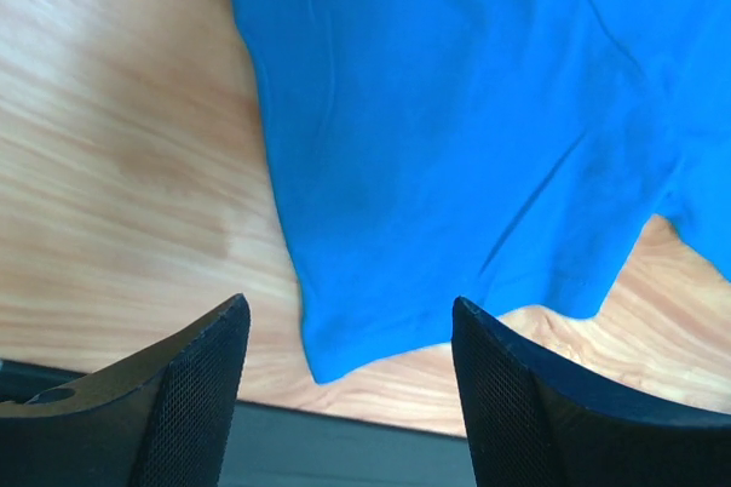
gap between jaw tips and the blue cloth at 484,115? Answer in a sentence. The Euclidean distance from the gripper fingertips to the blue cloth is 0.083 meters.
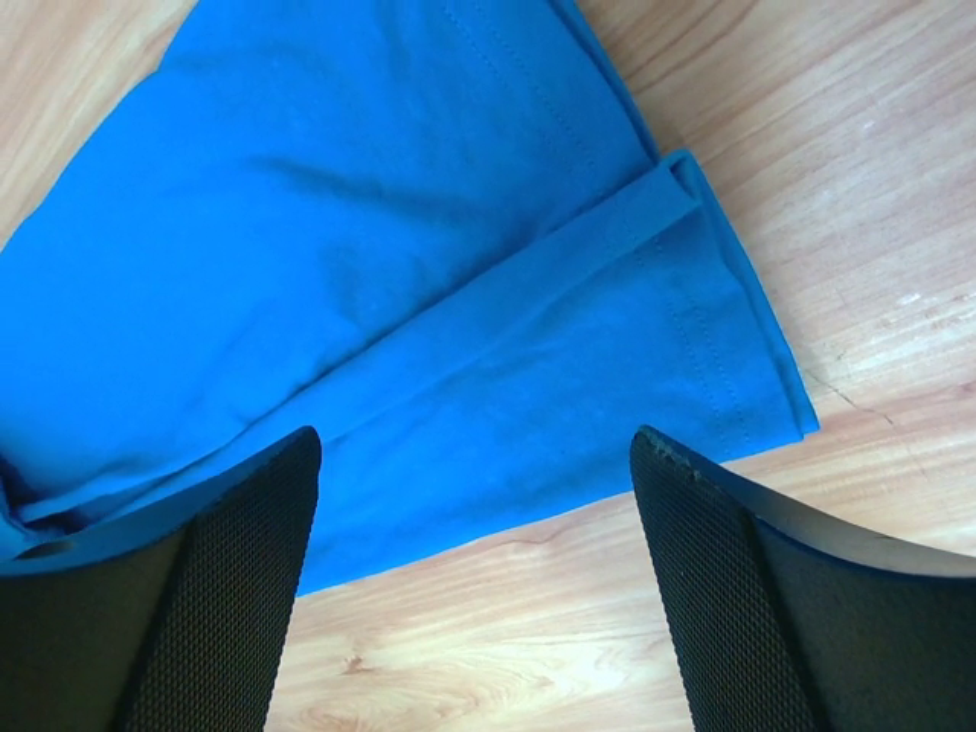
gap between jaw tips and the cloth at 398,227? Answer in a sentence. The Euclidean distance from the gripper fingertips to the cloth is 0.078 meters.
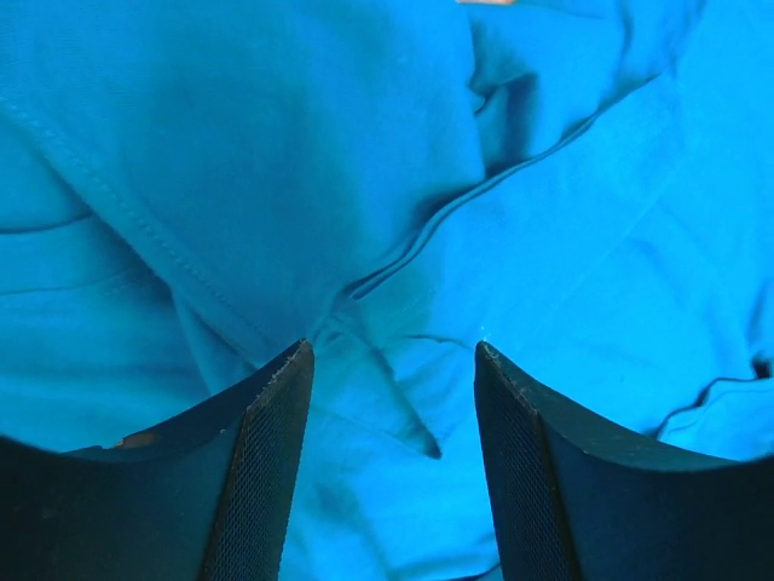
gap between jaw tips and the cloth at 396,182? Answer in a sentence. The Euclidean distance from the gripper fingertips to the cloth at 396,182 is 0.056 meters.
